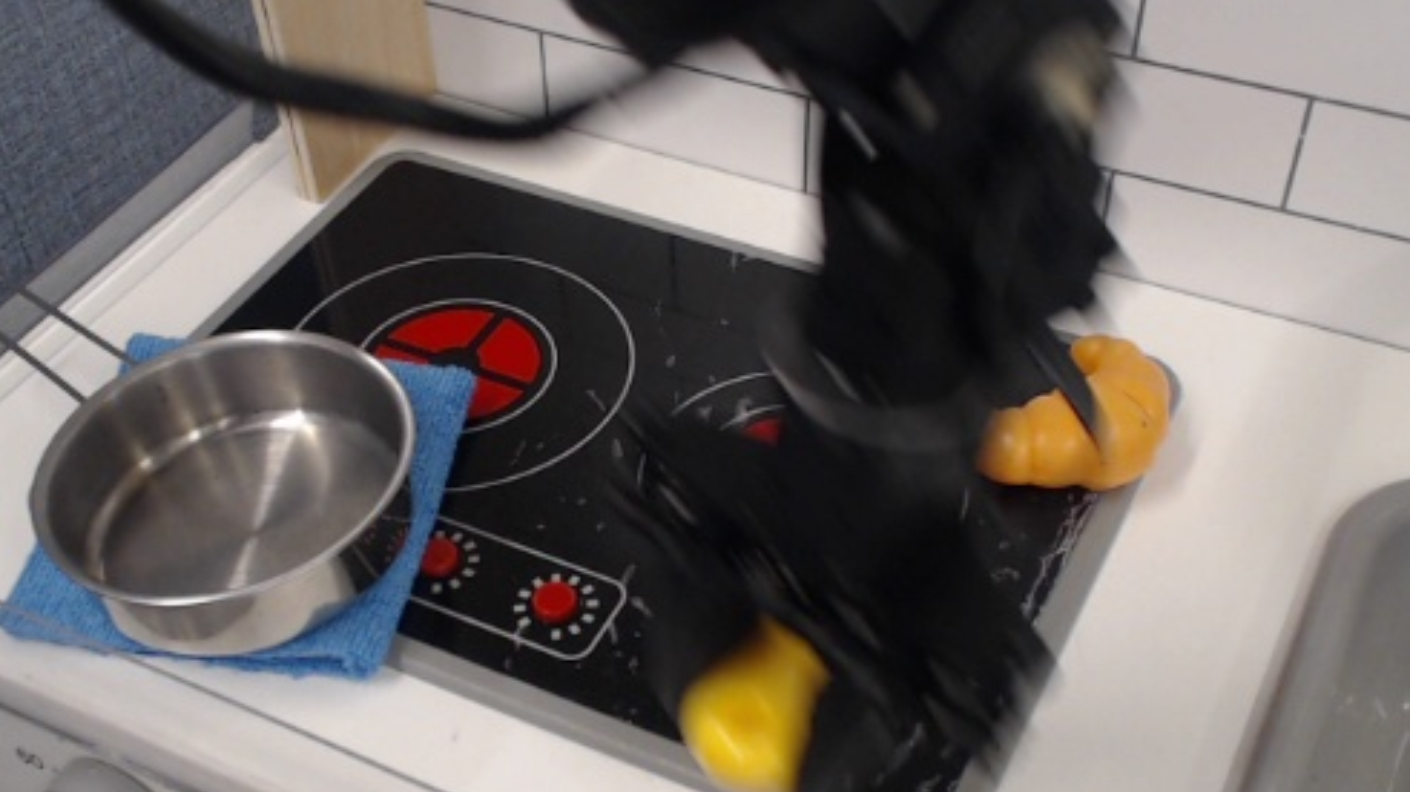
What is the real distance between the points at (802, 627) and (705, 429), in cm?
4.6
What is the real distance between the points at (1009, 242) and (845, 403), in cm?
4.2
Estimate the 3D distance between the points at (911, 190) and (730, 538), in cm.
9.9
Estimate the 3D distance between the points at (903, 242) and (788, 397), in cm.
4.6
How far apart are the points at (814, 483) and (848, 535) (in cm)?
1.2
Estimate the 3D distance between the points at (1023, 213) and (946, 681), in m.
0.107
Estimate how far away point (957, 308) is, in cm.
30.2
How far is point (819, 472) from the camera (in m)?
0.330
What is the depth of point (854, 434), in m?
0.320
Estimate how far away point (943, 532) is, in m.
0.354
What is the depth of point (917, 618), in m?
0.335
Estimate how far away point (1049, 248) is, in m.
0.295
